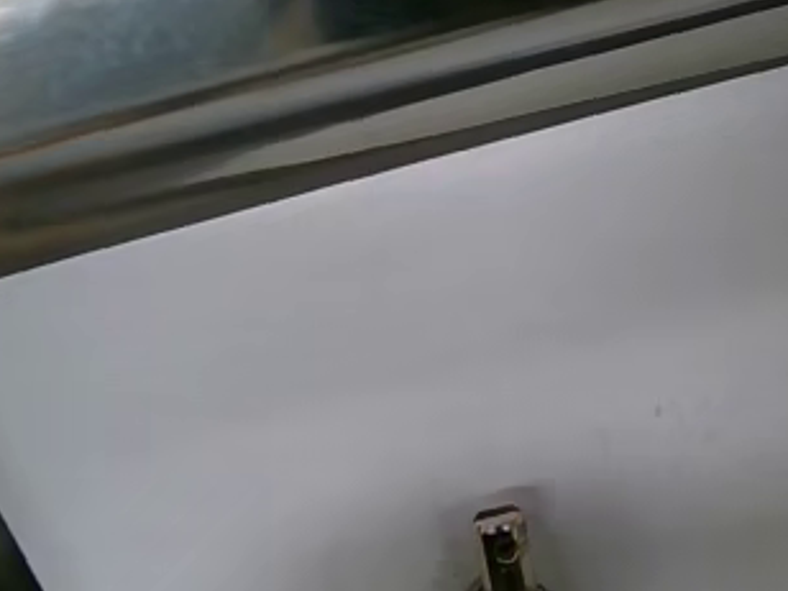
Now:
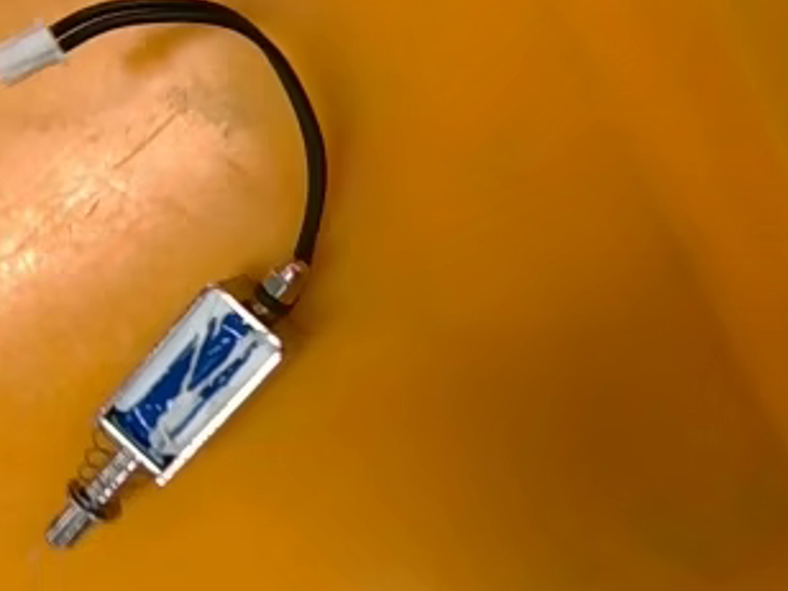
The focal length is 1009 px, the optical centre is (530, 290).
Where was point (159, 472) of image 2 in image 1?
out of view
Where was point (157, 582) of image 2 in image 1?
out of view
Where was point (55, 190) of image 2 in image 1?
out of view
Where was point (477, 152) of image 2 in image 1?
out of view
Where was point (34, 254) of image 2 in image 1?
out of view
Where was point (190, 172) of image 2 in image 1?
out of view
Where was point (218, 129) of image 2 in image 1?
out of view
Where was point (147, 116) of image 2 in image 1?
out of view
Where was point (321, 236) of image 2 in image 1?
out of view
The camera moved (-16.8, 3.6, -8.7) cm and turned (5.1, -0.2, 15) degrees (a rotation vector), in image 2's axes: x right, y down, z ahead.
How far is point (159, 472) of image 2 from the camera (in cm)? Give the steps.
In image 1: out of view, so can't triangulate
Depth: about 15.6 cm
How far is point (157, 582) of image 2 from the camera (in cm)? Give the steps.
In image 1: out of view, so can't triangulate
Depth: about 17.9 cm
